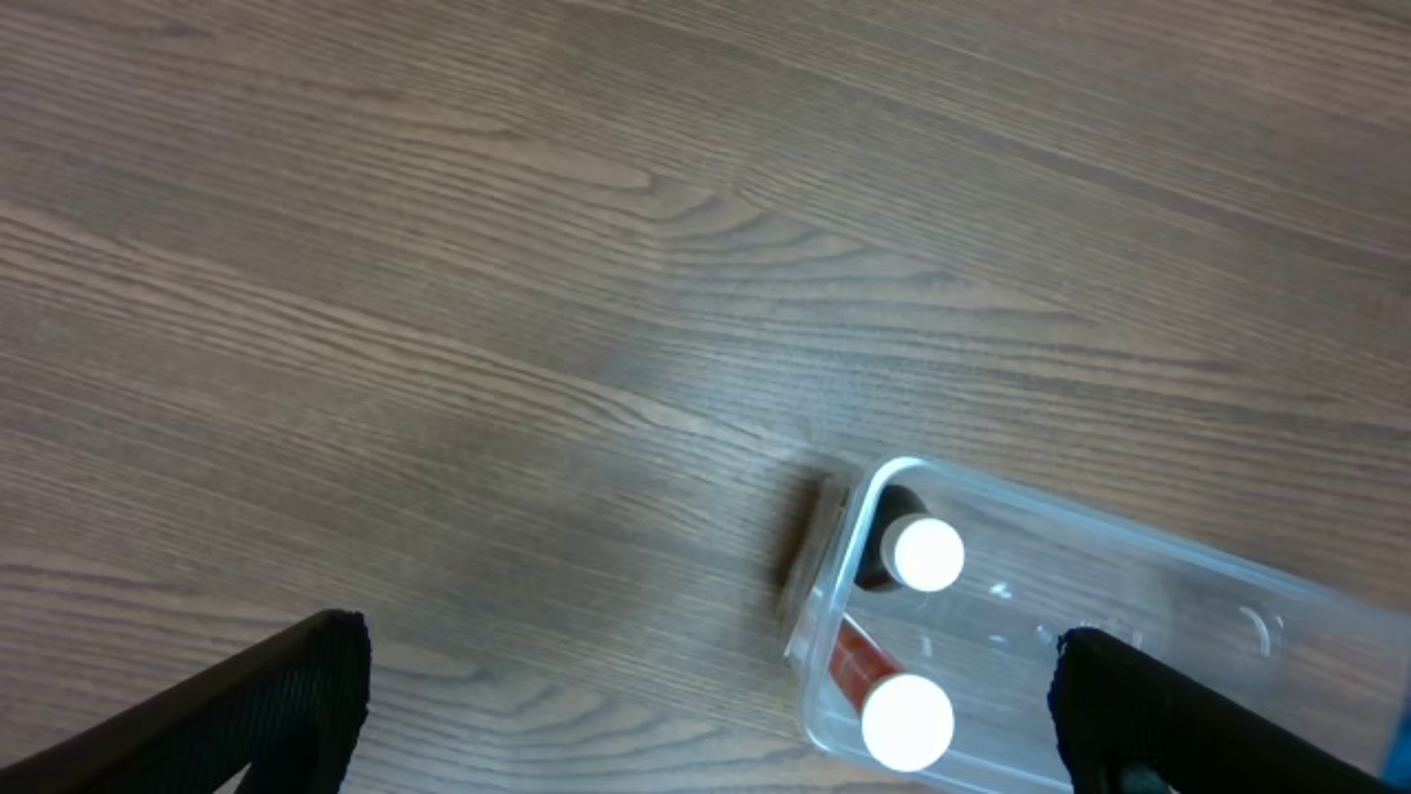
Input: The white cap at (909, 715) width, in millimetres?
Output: 34
